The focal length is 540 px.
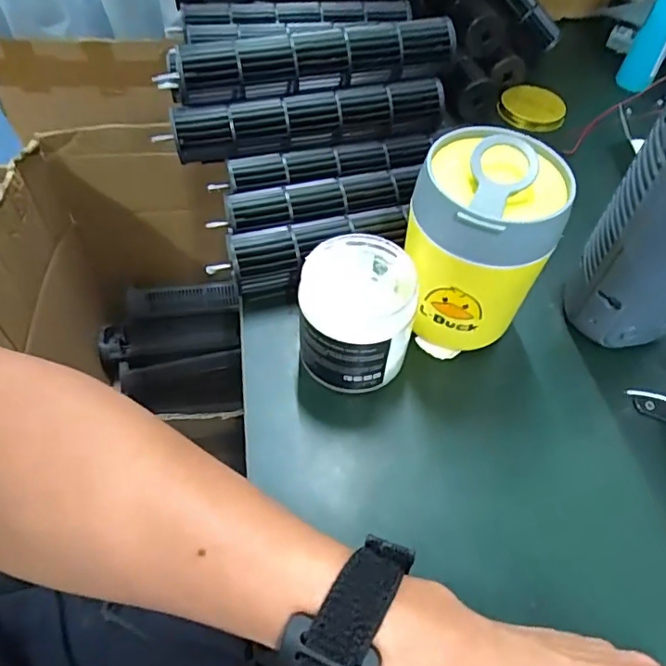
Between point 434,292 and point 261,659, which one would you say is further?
point 434,292

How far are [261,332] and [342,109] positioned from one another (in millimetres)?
205

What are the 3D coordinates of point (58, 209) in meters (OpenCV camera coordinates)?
(-0.496, -0.225, 0.988)

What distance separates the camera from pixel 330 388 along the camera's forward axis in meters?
0.367

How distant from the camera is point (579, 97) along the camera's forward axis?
621 mm

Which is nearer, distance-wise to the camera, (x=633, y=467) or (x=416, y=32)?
(x=633, y=467)

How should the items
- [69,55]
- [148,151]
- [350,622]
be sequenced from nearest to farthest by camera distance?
[350,622], [148,151], [69,55]

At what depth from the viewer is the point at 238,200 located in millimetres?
421

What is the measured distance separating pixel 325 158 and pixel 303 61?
0.260ft

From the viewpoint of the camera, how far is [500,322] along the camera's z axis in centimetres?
37.0

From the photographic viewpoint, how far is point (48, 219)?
3.269 ft

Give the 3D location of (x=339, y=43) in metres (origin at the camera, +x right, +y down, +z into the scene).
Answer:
(0.006, -0.243, 0.442)

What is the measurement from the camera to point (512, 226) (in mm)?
286

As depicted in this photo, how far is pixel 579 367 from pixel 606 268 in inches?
3.04

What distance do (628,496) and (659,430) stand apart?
0.179 ft

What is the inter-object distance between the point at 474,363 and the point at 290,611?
0.235 meters

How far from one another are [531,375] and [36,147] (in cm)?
84.8

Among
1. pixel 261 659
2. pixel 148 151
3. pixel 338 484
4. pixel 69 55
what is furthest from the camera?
pixel 69 55

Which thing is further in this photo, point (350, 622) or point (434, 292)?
point (434, 292)

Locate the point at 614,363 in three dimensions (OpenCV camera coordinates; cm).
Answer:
(21.2, 2.3, 39.9)

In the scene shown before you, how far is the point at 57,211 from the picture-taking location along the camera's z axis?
99.1 cm

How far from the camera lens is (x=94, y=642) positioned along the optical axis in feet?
1.293

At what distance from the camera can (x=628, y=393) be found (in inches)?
14.88
